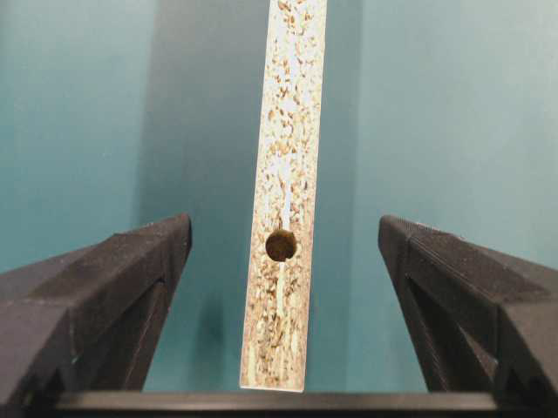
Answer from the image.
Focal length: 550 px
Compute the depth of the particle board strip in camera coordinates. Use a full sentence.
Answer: The scene depth at the particle board strip is 0.135 m.
